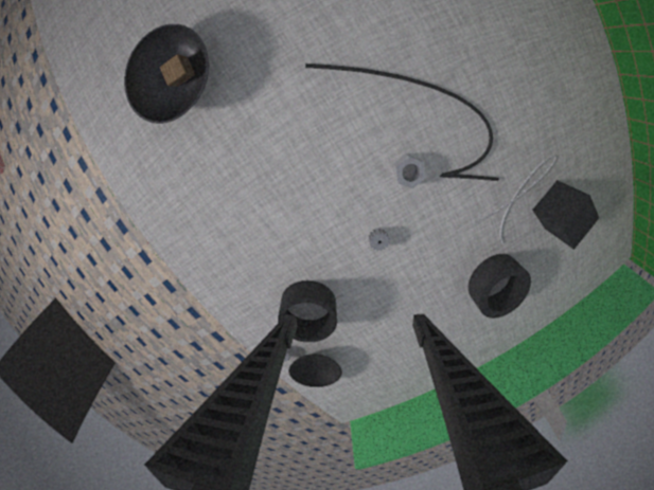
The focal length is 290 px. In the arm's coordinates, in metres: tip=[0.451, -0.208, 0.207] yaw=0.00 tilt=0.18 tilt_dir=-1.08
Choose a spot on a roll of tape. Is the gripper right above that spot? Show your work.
Roll of tape: pixel (312, 295)
Where the gripper would land: (337, 191)
Error right in the picture ≈ -0.044 m
Error up in the picture ≈ -0.143 m
Picture right, in the arm's axes = (cos(yaw), sin(yaw)) = (cos(0.00), sin(0.00)) = (1.000, 0.000)
Picture up, in the arm's axes = (-sin(yaw), cos(yaw)) = (0.000, 1.000)
Move = error right × picture right + error up × picture up = -0.044 × (1.000, 0.000) + (-0.143) × (0.000, 1.000) = (-0.044, -0.143) m
Goal = tip + move = (0.451, -0.208) + (-0.044, -0.143) = (0.407, -0.351) m
Distance to move = √((-0.044)² + (-0.143)²) = 0.150 m
Lined up (within 0.02 m)? 0.150 ≥ 0.02, so no
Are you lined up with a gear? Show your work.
Gear: pixel (378, 239)
Where the gripper would land: (337, 191)
Error right in the picture ≈ 0.056 m
Error up in the picture ≈ -0.068 m
Picture right, in the arm's axes = (cos(yaw), sin(yaw)) = (cos(0.00), sin(0.00)) = (1.000, 0.000)
Picture up, in the arm's axes = (-sin(yaw), cos(yaw)) = (0.000, 1.000)
Move = error right × picture right + error up × picture up = 0.056 × (1.000, 0.000) + (-0.068) × (0.000, 1.000) = (0.056, -0.068) m
Goal = tip + move = (0.451, -0.208) + (0.056, -0.068) = (0.507, -0.276) m
Distance to move = √(0.056² + (-0.068)²) = 0.088 m
Lined up (within 0.02 m)? 0.088 ≥ 0.02, so no
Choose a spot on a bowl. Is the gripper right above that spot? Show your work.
Bowl: pixel (151, 79)
Where the gripper would land: (337, 191)
Error right in the picture ≈ -0.255 m
Error up in the picture ≈ 0.183 m
Picture right, in the arm's axes = (cos(yaw), sin(yaw)) = (cos(0.00), sin(0.00)) = (1.000, 0.000)
Picture up, in the arm's axes = (-sin(yaw), cos(yaw)) = (0.000, 1.000)
Move = error right × picture right + error up × picture up = -0.255 × (1.000, 0.000) + 0.183 × (0.000, 1.000) = (-0.255, 0.183) m
Goal = tip + move = (0.451, -0.208) + (-0.255, 0.183) = (0.196, -0.025) m
Distance to move = √((-0.255)² + 0.183²) = 0.314 m
Lined up (within 0.02 m)? 0.314 ≥ 0.02, so no
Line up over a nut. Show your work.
Nut: pixel (417, 175)
Where the gripper would land: (337, 191)
Error right in the picture ≈ 0.107 m
Error up in the picture ≈ 0.023 m
Picture right, in the arm's axes = (cos(yaw), sin(yaw)) = (cos(0.00), sin(0.00)) = (1.000, 0.000)
Picture up, in the arm's axes = (-sin(yaw), cos(yaw)) = (0.000, 1.000)
Move = error right × picture right + error up × picture up = 0.107 × (1.000, 0.000) + 0.023 × (0.000, 1.000) = (0.107, 0.023) m
Goal = tip + move = (0.451, -0.208) + (0.107, 0.023) = (0.558, -0.185) m
Distance to move = √(0.107² + 0.023²) = 0.109 m
Already lined up (within 0.02 m)? 0.109 ≥ 0.02, so no
